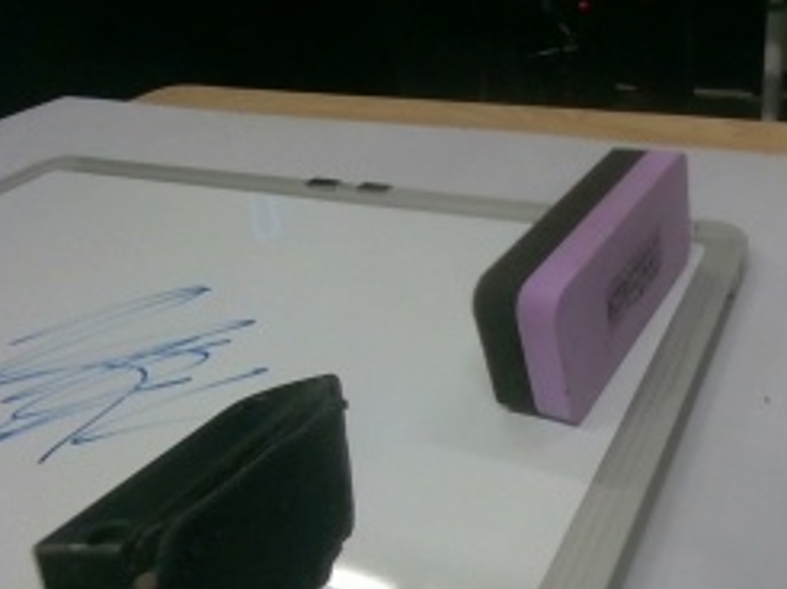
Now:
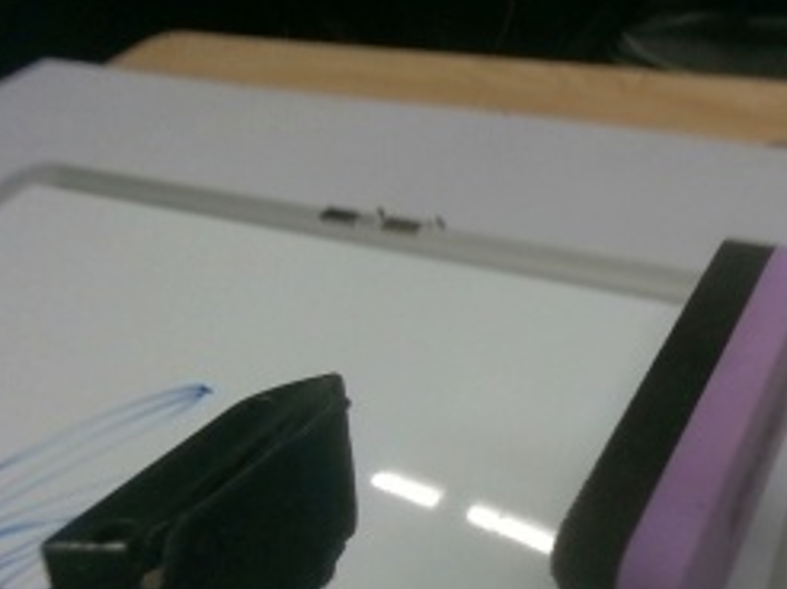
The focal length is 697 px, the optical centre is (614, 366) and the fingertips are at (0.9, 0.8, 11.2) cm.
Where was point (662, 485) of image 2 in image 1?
[552, 254]
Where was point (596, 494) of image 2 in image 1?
[507, 259]
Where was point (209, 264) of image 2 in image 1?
[209, 215]
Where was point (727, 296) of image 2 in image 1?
[609, 174]
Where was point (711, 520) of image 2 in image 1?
[584, 272]
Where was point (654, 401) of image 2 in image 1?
[552, 222]
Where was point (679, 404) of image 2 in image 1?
[569, 222]
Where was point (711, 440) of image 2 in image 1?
[588, 236]
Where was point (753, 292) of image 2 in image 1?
[628, 172]
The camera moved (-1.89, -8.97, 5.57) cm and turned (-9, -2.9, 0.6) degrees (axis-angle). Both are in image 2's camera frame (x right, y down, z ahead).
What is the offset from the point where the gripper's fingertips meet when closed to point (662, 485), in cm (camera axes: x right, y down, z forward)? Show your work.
Match in image 1: (552, 254)
Lens distortion: small
With the camera's turn undone = (552, 254) rotated by (9, 2.9, -0.6) degrees = (584, 139)
Shift in y = 139 − 485 = -346 px
Pixels from centre = 139 − 366 = -227 px
Depth = (focal length × move down − pixels from centre × move ahead) / shift = (697 × (-8.97) − (-227) × 5.57) / (-346) = (-6252.09 − (-1264.39)) / (-346) = -4987.7 / (-346) = 14.4 cm
Right of the camera = (x − centre x) × depth / focal length = (662 − 614) × 14.4 / 697 = 1.0 cm
Down from the camera = (y − centre y) × depth / focal length = (485 − 366) × 14.4 / 697 = 2.5 cm
Offset = (right, down, depth) − fingertips = (1.0, 2.5, 14.4) − (0.9, 0.8, 11.2) = (0.1, 1.7, 3.2) cm
Between the fingers? no
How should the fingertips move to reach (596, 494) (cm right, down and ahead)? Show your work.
Match in image 1: (507, 259)
Lens distortion: small
With the camera's turn undone = (507, 259) rotated by (9, 2.9, -0.6) degrees = (538, 145)
Shift in y = 145 − 494 = -349 px
Pixels from centre = 145 − 366 = -221 px
Depth = (focal length × move down − pixels from centre × move ahead) / shift = (697 × (-8.97) − (-221) × 5.57) / (-349) = (-6252.09 − (-1230.97)) / (-349) = -5021.12 / (-349) = 14.4 cm
Right of the camera = (x − centre x) × depth / focal length = (596 − 614) × 14.4 / 697 = -0.4 cm
Down from the camera = (y − centre y) × depth / focal length = (494 − 366) × 14.4 / 697 = 2.6 cm
Offset = (right, down, depth) − fingertips = (-0.4, 2.6, 14.4) − (0.9, 0.8, 11.2) = (-1.3, 1.8, 3.2) cm
Between the fingers? no
